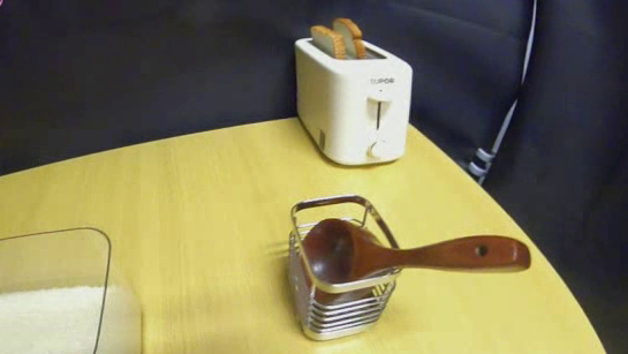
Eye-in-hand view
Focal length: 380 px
**Question:** For this image, determine the depth of point column 176, row 265. I need it in inches.
**Answer:** 14.4 in

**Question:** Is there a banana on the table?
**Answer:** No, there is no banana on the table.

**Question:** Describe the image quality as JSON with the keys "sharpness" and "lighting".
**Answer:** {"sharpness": "slightly soft", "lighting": "adequate indoor light with a dark background"}

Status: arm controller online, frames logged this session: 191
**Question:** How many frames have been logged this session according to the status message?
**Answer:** The status message says 191 frames have been logged this session.

**Question:** Is the white toaster located at column 356, row 103 in excess of 30 in from the lens? Return a boolean.
**Answer:** False

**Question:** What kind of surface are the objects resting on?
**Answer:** They are resting on a light yellowish table with a wood-grain look and a curved edge.

